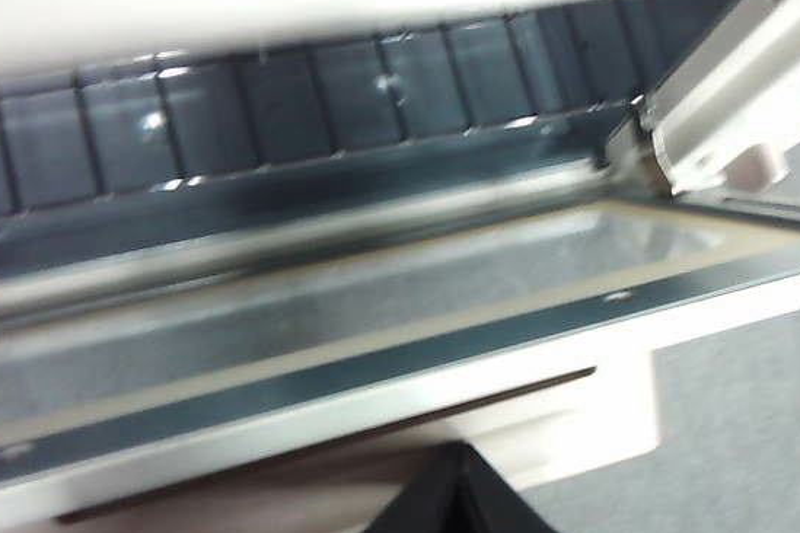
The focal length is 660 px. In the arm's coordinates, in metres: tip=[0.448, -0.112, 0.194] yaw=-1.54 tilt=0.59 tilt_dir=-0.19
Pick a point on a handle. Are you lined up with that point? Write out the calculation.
Handle: pixel (346, 508)
Where the gripper would land: (402, 482)
Offset right in the image ≈ -0.021 m
Offset up in the image ≈ -0.003 m
Image right, in the arm's axes = (cos(yaw), sin(yaw)) = (cos(-1.54), sin(-1.54)) = (0.031, -1.000)
Image up, in the arm's axes = (-sin(yaw), cos(yaw)) = (1.000, 0.031)
Move = offset right × image right + offset up × image up = -0.021 × (0.031, -1.000) + (-0.003) × (1.000, 0.031) = (-0.004, 0.021) m
New position = tip + move = (0.448, -0.112) + (-0.004, 0.021) = (0.444, -0.091) m
Length of the move = √((-0.004)² + 0.021²) = 0.021 m
Lined up (within 0.02 m)? 0.021 ≥ 0.02, so no
